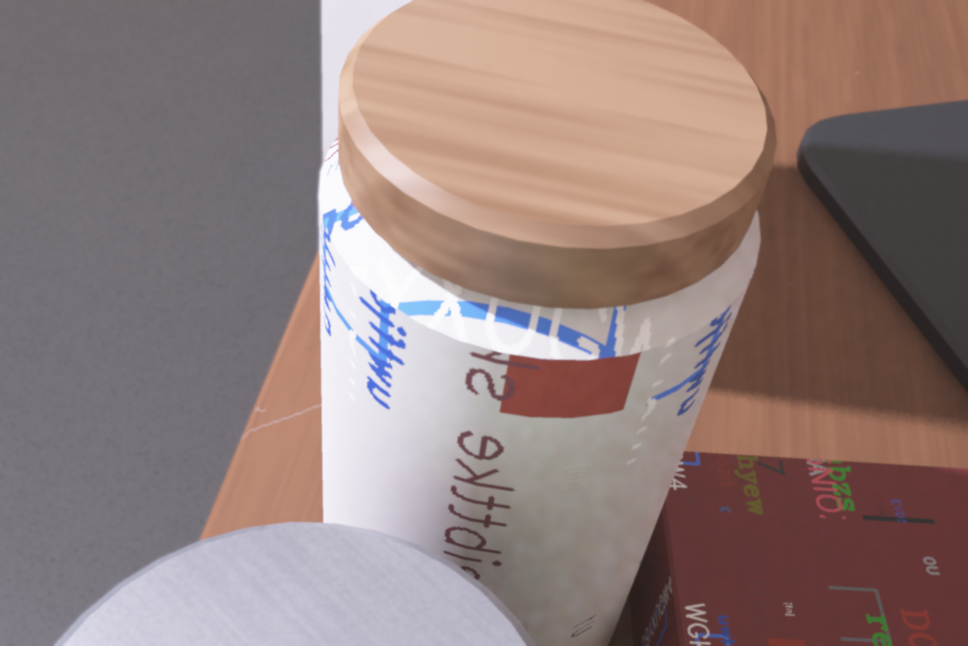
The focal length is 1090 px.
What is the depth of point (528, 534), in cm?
18.0
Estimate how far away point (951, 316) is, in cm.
32.8
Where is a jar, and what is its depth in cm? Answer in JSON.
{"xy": [531, 285], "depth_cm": 14.2}
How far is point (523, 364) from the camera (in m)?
0.149
